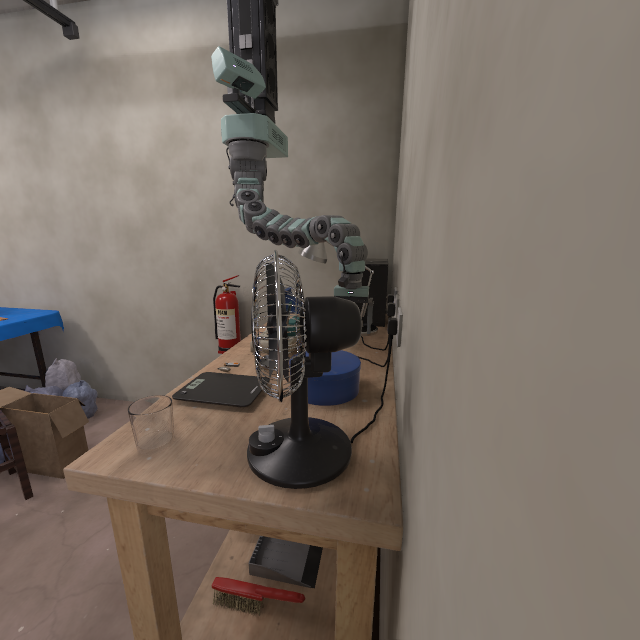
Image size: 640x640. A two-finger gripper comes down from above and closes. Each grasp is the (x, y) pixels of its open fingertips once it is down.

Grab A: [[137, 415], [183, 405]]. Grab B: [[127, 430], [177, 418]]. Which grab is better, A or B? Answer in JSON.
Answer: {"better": "B", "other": "misses"}

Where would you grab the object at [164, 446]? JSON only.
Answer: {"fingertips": [[127, 431], [177, 418]]}

